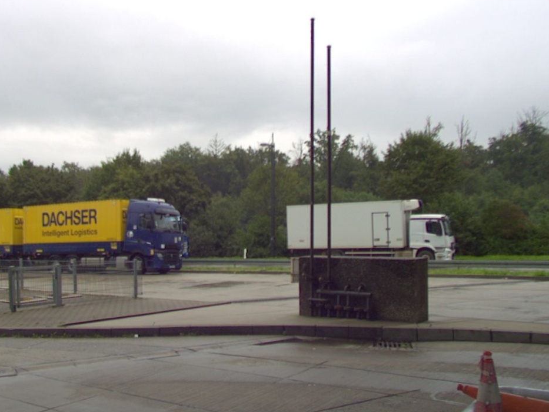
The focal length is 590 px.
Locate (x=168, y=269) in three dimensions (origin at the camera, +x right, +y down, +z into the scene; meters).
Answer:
(-5.54, 3.21, 30.09)

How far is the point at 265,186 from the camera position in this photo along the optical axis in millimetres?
48259

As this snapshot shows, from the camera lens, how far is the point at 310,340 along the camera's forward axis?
9.39 meters

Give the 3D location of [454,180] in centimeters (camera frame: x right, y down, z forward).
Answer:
(1262, -167, 4462)

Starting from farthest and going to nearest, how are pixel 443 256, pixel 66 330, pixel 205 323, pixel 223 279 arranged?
1. pixel 443 256
2. pixel 223 279
3. pixel 205 323
4. pixel 66 330

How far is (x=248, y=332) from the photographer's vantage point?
9.50m

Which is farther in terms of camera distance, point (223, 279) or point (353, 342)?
point (223, 279)

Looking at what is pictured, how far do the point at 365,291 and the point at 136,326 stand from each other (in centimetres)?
390

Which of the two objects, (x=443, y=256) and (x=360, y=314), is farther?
(x=443, y=256)

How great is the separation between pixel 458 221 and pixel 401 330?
116 feet

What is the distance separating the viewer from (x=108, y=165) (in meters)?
53.7

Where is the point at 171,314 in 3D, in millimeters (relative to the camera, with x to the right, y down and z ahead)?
(-2038, 2074, 11406)

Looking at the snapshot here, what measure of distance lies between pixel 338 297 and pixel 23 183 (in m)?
53.6

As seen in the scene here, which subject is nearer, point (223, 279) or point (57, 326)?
point (57, 326)

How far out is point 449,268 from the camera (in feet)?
96.6

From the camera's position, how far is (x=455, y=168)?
148 feet

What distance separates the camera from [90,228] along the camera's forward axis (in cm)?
3159

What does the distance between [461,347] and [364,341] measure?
142cm

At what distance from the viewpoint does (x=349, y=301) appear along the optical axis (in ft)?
34.4

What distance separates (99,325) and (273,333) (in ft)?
9.60

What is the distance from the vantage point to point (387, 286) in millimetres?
10164

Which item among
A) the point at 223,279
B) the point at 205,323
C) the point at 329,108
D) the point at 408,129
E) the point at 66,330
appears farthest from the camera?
the point at 408,129

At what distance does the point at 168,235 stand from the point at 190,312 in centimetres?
1927
